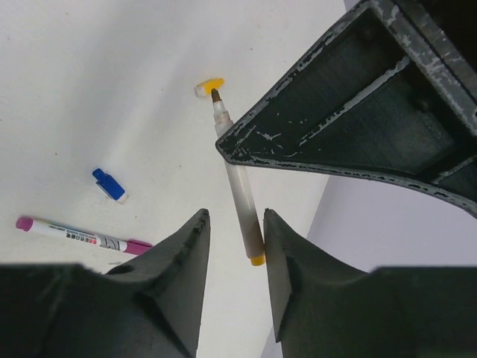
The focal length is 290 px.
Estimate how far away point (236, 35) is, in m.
0.369
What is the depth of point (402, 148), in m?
0.103
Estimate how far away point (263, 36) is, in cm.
41.1
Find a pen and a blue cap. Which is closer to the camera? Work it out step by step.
Pen: at (27, 224), depth ~ 22.2 cm
Blue cap: at (106, 182), depth ~ 26.3 cm
Compare the depths: 22.2 < 26.3
Closer to the camera: pen
